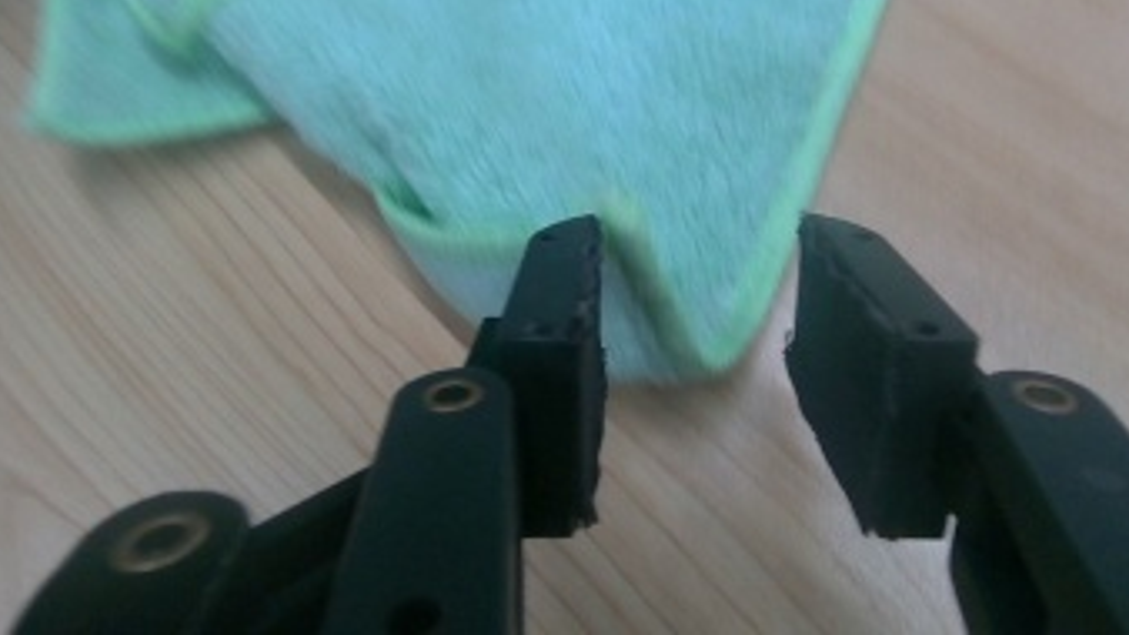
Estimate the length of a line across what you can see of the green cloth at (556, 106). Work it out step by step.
True size ~ 19.5 cm
Edge pixels: (31, 106), (843, 106)
Size in pixels = 843 - 31 = 812 px
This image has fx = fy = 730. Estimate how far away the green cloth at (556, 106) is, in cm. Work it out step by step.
Distance = focal length * true size / size in pixels = 730 * 19.5 / 812 = 17.5 cm
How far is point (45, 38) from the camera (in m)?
0.186
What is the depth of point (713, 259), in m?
0.143
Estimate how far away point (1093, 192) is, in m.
0.148
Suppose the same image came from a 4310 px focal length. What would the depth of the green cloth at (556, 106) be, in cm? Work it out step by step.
Distance = focal length * true size / size in pixels = 4310 * 19.5 / 812 = 103.5 cm
